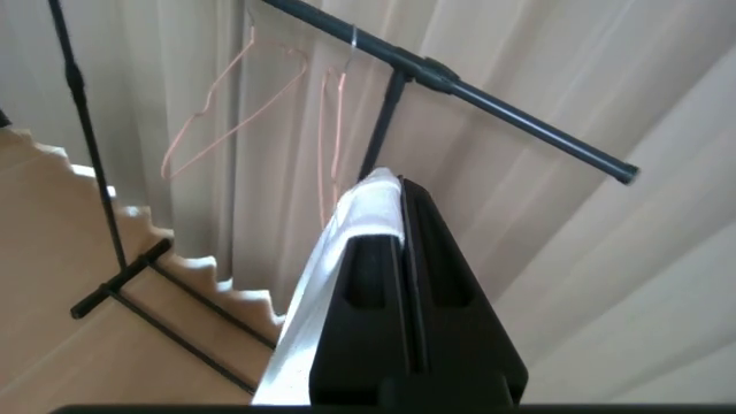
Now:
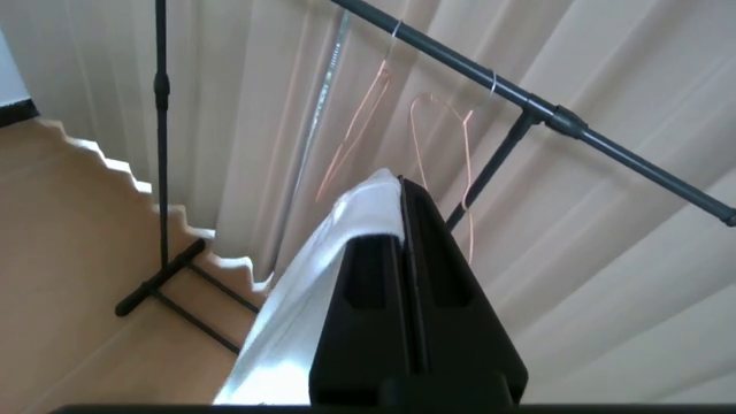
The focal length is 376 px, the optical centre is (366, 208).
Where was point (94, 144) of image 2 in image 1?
[62, 150]
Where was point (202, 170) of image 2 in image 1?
[155, 168]
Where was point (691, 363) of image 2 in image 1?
[653, 352]
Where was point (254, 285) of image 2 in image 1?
[218, 285]
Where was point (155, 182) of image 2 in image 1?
[117, 183]
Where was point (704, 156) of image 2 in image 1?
[630, 115]
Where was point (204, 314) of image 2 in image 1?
[164, 314]
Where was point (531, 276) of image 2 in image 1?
[477, 262]
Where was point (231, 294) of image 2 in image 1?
[195, 295]
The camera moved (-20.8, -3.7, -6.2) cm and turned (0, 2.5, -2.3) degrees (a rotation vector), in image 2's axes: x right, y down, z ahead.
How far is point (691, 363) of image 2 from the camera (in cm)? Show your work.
Same point in image 1: (653, 352)
Lens distortion: small
Corrected for the turn = (653, 352) rotated by (0, -2.5, 2.3) degrees = (622, 358)
Parallax in x = 622 - 691 = -69 px
Pixels from centre = 622 - 366 = 256 px
Depth = (focal length × move right - pixels from centre × move ahead) / parallax = (376 × (-20.8) - 256 × (-6.2)) / (-69) = (-7820.8 - (-1587.2)) / (-69) = -6233.6 / (-69) = 90.3 cm
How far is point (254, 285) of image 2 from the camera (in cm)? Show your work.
Same point in image 1: (218, 285)
Lens distortion: small
Corrected for the turn = (218, 285) rotated by (0, -2.5, 2.3) degrees = (196, 280)
Parallax in x = 196 - 254 = -58 px
Pixels from centre = 196 - 366 = -170 px
Depth = (focal length × move right - pixels from centre × move ahead) / parallax = (376 × (-20.8) - (-170) × (-6.2)) / (-58) = (-7820.8 - 1054) / (-58) = -8874.8 / (-58) = 153.0 cm
